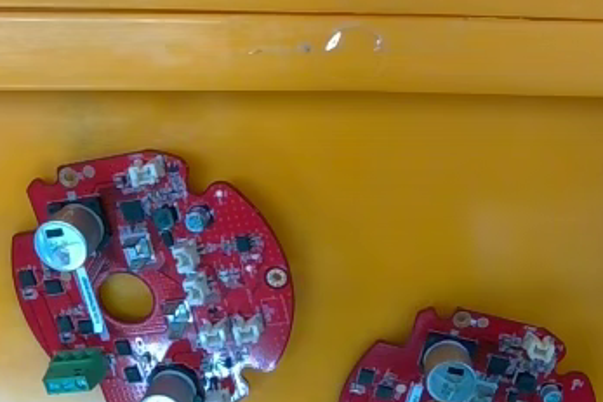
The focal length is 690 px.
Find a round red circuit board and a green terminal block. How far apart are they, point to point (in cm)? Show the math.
Round red circuit board: pixel (225, 296), depth ≈ 21.6 cm
Green terminal block: pixel (79, 369), depth ≈ 22.1 cm
Offset in the image plane ≈ 5.3 cm
Depth offset = 22.1 - 21.6 = 0.5 cm
Distance = sqrt(offset in the image plane^2 + depth offset^2) = sqrt(5.3^2 + 0.5^2) = 5.3 cm
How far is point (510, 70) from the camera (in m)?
0.139
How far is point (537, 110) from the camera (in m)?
0.210
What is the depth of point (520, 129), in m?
0.212
